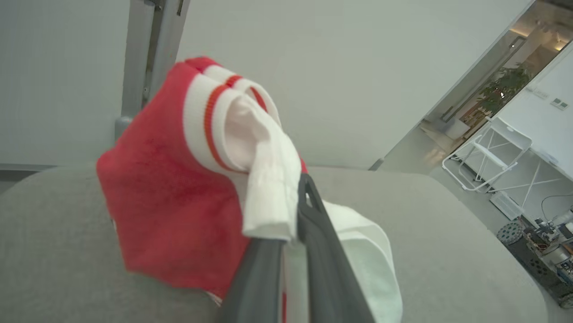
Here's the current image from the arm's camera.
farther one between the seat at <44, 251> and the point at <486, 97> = point at <486, 97>
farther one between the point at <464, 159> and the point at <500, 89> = point at <500, 89>
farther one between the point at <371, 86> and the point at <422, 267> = point at <371, 86>
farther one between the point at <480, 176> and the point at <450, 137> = point at <450, 137>
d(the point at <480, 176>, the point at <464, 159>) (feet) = 1
